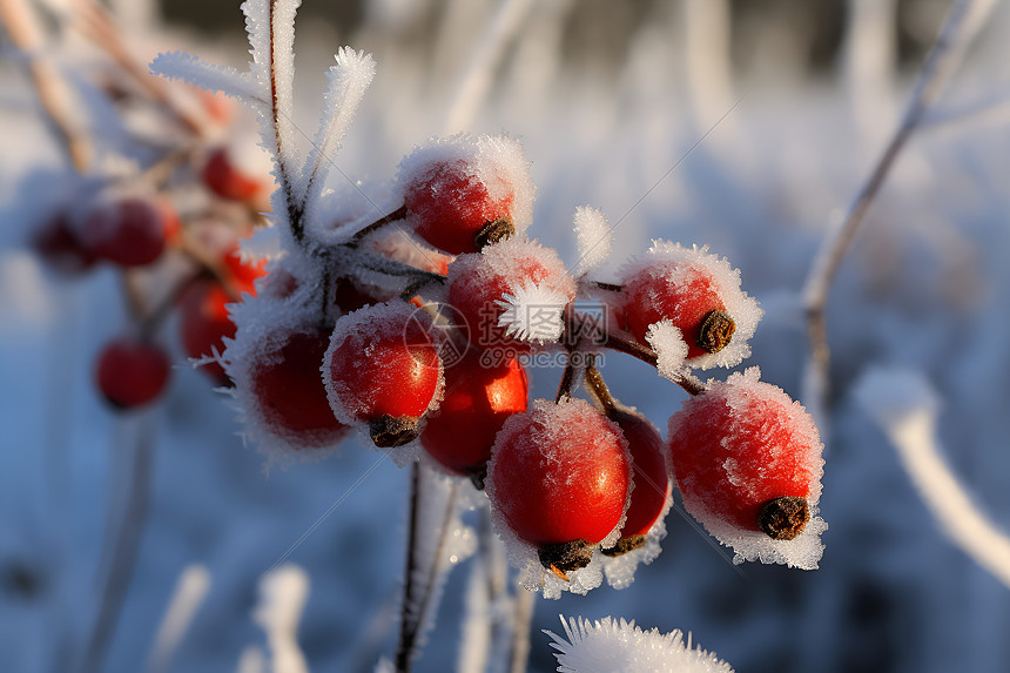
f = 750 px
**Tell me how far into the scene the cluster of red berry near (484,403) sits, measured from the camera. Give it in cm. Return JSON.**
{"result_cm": 6.4}

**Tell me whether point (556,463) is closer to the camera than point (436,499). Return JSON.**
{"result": true}

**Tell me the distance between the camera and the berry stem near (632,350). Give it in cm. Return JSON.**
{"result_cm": 6.1}

